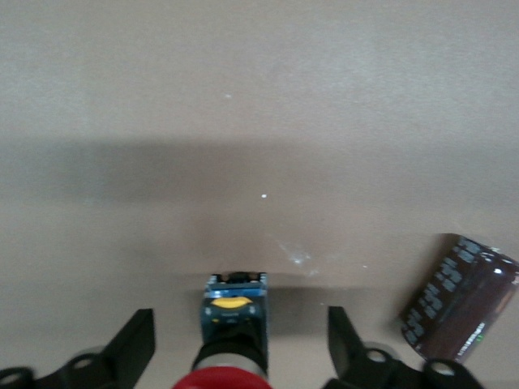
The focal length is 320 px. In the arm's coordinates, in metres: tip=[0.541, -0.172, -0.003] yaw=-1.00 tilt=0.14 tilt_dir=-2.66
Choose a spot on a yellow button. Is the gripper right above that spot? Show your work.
Yellow button: at (228, 303)
Going straight down, the gripper lands at: (243, 309)
Error right in the picture ~ -0.003 m
Error up in the picture ~ 0.025 m
Picture right, in the arm's axes = (cos(yaw), sin(yaw)) = (cos(-1.00), sin(-1.00)) = (0.540, -0.841)
Picture up, in the arm's axes = (-sin(yaw), cos(yaw)) = (0.841, 0.540)
Move = error right * picture right + error up * picture up = -0.003 * (0.540, -0.841) + 0.025 * (0.841, 0.540) = (0.019, 0.016) m
New position = tip + move = (0.541, -0.172) + (0.019, 0.016) = (0.560, -0.156) m
Distance to move = sqrt(0.019**2 + 0.016**2) = 0.025 m
Lined up (within 0.02 m)? 0.025 >= 0.02, so no
